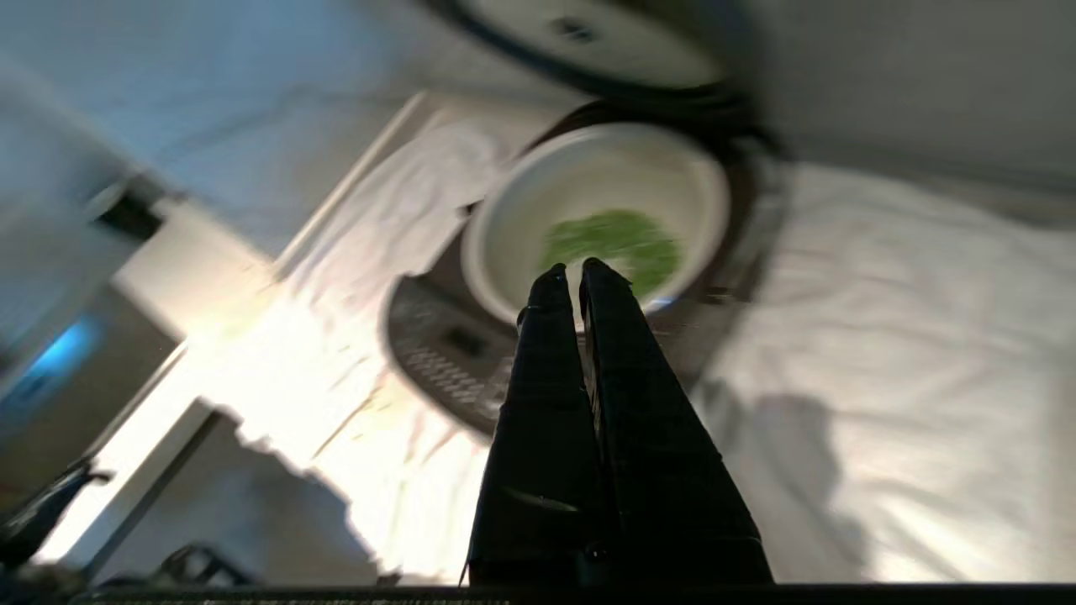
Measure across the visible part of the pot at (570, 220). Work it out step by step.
Real span ≈ 24.2 cm
Edge pixels: (466, 228), (730, 209)
Span in the image = sqrt((730 - 466)^2 + (228 - 209)^2) = 265 px
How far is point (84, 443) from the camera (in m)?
1.15
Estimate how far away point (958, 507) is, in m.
0.41
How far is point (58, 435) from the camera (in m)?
1.11
